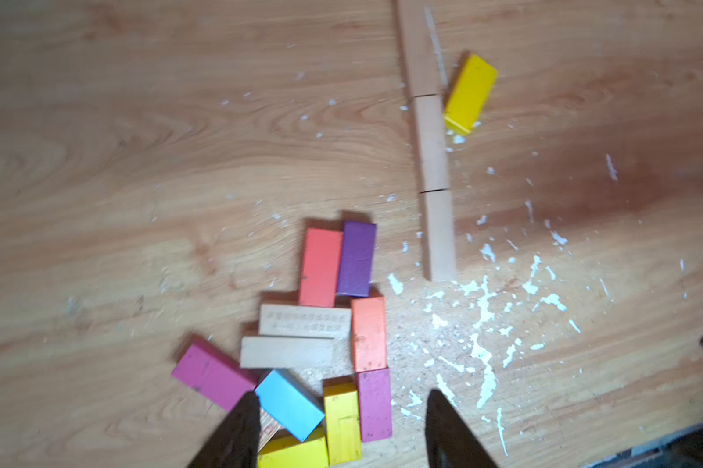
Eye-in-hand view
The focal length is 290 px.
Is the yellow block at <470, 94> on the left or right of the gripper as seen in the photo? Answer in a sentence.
The side of the gripper that the yellow block at <470, 94> is on is the right.
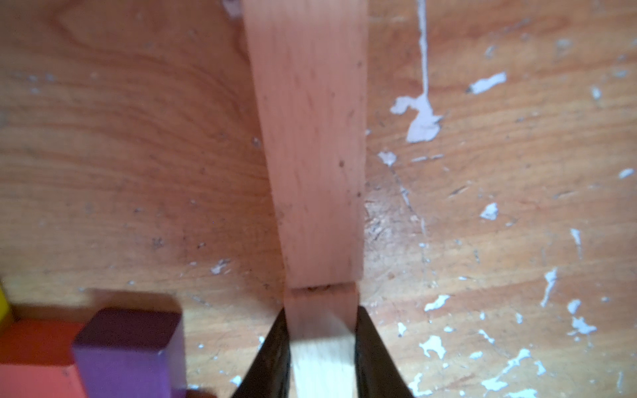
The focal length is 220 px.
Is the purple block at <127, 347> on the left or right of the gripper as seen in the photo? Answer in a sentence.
The side of the gripper that the purple block at <127, 347> is on is the left.
